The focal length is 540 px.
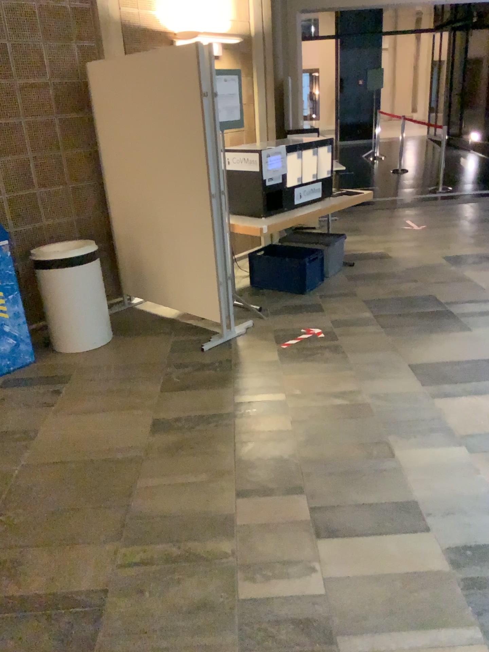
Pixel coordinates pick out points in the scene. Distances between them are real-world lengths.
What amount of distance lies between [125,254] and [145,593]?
306 cm

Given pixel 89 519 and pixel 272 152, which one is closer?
pixel 89 519

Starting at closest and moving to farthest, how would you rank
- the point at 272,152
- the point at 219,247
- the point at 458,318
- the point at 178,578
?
the point at 178,578 → the point at 219,247 → the point at 458,318 → the point at 272,152

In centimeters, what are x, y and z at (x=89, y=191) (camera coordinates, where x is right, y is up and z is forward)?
(-126, 104, 441)

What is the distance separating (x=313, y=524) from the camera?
2.14m

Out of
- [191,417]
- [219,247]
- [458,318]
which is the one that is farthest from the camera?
[458,318]

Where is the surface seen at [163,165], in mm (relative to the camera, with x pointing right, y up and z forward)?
(-554, 1057, 3719)

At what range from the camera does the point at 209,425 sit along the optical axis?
2889mm

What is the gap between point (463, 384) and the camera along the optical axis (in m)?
3.10

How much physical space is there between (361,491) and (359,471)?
0.14 m

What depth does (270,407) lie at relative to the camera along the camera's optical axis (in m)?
3.01

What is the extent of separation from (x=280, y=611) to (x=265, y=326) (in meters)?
2.51

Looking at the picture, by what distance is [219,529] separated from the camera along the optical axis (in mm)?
2154

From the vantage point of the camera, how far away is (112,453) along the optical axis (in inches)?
106

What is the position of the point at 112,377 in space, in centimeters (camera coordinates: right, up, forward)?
(-85, -38, 349)

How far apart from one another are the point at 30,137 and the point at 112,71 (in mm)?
768

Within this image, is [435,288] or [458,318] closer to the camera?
[458,318]

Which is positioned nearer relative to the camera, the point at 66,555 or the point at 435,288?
the point at 66,555

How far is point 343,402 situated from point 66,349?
79.5 inches

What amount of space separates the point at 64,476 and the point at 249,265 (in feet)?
9.42

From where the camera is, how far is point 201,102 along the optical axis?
11.1ft

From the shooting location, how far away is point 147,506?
7.59 ft

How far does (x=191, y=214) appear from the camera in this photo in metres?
3.74
